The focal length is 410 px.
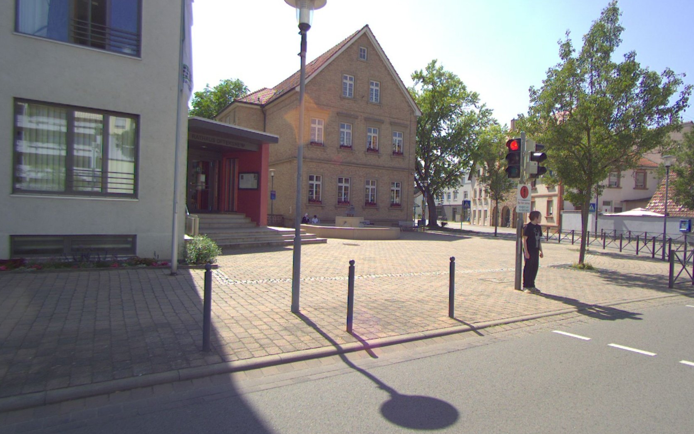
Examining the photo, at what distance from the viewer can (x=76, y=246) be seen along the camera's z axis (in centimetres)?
922

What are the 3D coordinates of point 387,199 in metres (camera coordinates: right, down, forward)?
(3.39, -1.42, 34.19)

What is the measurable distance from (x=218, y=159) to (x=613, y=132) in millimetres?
15572

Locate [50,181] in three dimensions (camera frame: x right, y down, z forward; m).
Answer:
(-6.76, -0.77, 9.45)

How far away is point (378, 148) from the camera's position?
110 feet

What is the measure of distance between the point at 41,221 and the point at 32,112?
2387 millimetres

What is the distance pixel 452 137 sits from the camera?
127ft

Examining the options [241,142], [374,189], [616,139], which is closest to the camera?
[616,139]

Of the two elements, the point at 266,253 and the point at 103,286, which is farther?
the point at 266,253

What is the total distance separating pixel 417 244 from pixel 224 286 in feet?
38.7

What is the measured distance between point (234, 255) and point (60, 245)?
402 centimetres

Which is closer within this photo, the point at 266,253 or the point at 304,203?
the point at 266,253

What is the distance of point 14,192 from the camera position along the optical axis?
871 centimetres

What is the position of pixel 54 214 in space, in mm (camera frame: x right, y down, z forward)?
(-6432, -58, 9097)

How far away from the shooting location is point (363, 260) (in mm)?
11945

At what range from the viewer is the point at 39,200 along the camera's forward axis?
8927mm

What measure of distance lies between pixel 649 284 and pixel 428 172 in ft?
102

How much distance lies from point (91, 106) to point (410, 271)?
332 inches

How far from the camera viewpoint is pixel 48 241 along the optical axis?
385 inches

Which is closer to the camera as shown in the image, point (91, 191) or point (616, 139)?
point (91, 191)

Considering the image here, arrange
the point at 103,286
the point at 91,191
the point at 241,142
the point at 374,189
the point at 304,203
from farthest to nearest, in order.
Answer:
1. the point at 374,189
2. the point at 304,203
3. the point at 241,142
4. the point at 91,191
5. the point at 103,286

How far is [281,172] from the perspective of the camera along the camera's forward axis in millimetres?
31664

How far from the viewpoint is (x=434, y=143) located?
1562 inches
